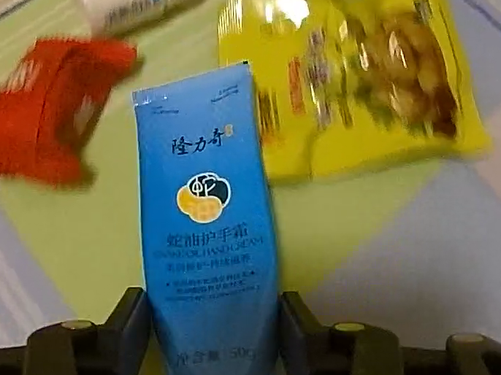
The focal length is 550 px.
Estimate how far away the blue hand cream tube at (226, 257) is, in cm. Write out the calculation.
Real size: about 3.8 cm
Edges: (144, 265), (276, 253)
Apparent size = sqrt((276 - 144)^2 + (265 - 253)^2) = 133 px
Depth = focal length * real size / apparent size = 550 * 3.8 / 133 = 15.7 cm
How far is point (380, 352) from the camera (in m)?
0.089
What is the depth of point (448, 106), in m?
0.195
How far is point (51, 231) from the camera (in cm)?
18.0
